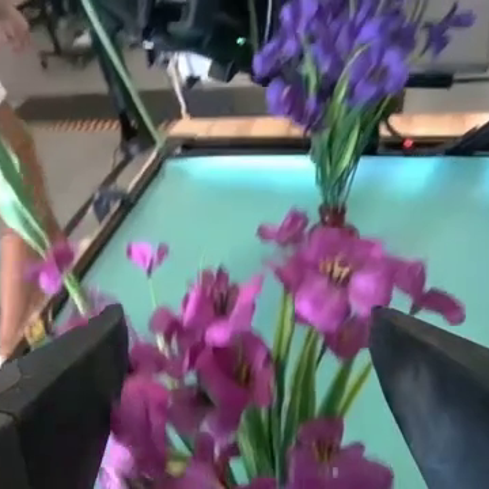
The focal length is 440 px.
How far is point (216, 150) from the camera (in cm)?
83.0
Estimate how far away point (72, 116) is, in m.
3.280
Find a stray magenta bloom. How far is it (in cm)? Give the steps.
Position in the image: (146, 256)
Edge pixels: (136, 242), (160, 263)
Span in pixels = √((160 - 136)² + (263 - 242)²) = 32 px
True span ≈ 1.9 cm
Depth = focal length × true span / span in pixels = 440 × 1.9 / 32 = 26.1 cm
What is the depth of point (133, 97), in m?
2.576
